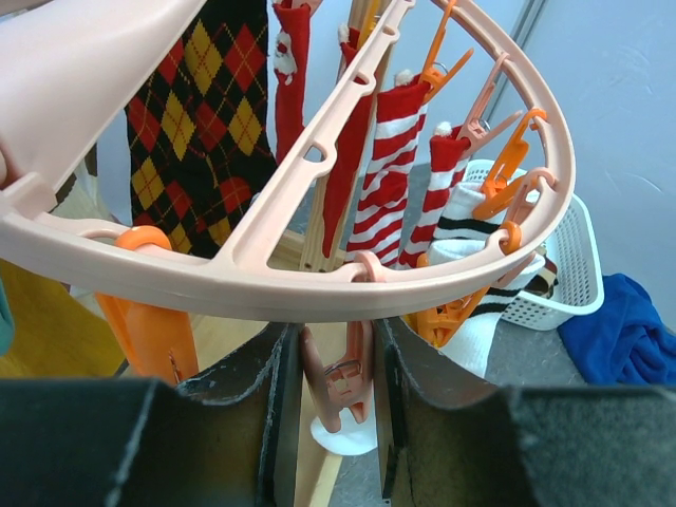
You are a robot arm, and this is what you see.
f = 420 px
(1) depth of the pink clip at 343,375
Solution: 13.0 cm
